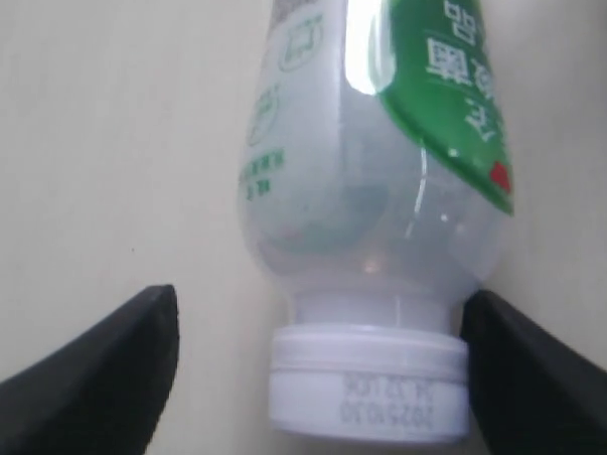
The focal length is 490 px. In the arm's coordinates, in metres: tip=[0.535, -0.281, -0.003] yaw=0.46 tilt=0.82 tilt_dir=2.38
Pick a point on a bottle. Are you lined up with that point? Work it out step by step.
Bottle: pixel (332, 203)
Spot straight below the gripper: (327, 323)
Gap right in the picture ≈ 0.014 m
Gap up in the picture ≈ 0.017 m
Picture right, in the arm's axes = (cos(yaw), sin(yaw)) = (cos(0.46), sin(0.46)) = (0.896, 0.444)
Picture up, in the arm's axes = (-sin(yaw), cos(yaw)) = (-0.444, 0.896)
Move = gap right * picture right + gap up * picture up = 0.014 * (0.896, 0.444) + 0.017 * (-0.444, 0.896) = (0.005, 0.021) m
New position = tip + move = (0.535, -0.281) + (0.005, 0.021) = (0.540, -0.260) m
Length of the move = sqrt(0.005^2 + 0.021^2) = 0.022 m
Lined up (within 0.02 m)? 0.022 >= 0.02, so no
